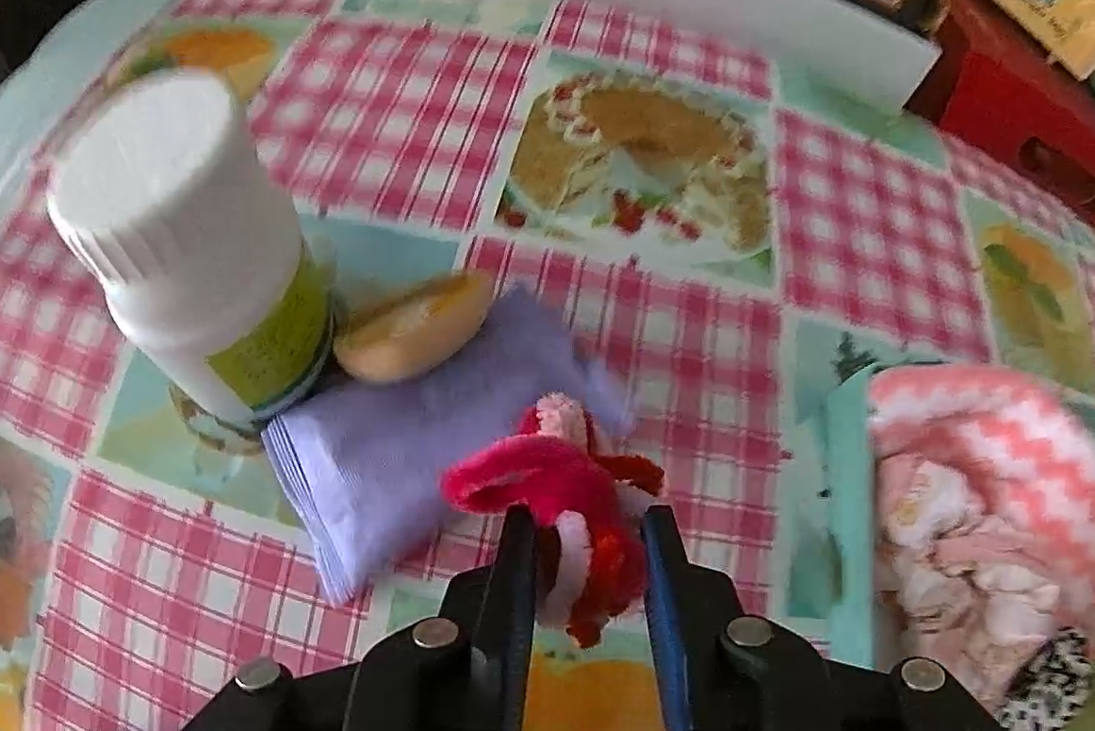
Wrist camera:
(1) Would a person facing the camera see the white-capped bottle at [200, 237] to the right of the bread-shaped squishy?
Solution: Yes
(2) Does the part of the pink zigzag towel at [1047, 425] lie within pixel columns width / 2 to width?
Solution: Yes
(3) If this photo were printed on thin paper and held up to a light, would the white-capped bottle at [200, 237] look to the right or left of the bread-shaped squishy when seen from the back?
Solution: Right
